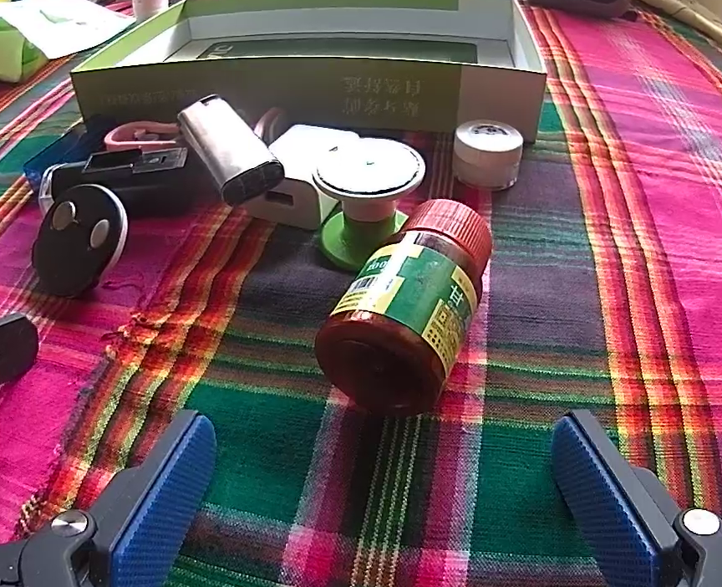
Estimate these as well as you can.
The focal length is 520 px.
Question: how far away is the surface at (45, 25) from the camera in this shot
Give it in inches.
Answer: approx. 13.9 in

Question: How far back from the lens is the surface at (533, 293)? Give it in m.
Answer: approx. 0.154 m

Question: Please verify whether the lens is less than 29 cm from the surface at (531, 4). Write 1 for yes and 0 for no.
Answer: 0

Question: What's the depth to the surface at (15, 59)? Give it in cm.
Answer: approx. 32.4 cm

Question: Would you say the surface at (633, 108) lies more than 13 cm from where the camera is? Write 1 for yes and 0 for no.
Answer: 1

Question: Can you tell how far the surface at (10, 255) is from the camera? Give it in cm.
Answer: approx. 17.9 cm

